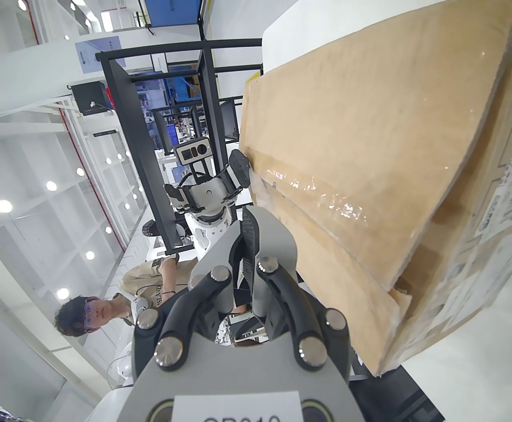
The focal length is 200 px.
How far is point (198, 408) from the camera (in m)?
0.046
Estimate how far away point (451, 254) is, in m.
0.085
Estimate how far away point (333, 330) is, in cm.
6.5
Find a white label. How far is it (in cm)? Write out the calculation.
Pixel: (269, 406)
Endpoints: (173, 406), (301, 406)
Size in the image = 301 - 173 = 128 px
Real size ≈ 3.2 cm
Depth = focal length * real size / size in the image = 200 * 3.2 / 128 = 5.0 cm
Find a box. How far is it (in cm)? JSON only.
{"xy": [388, 182], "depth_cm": 9.2}
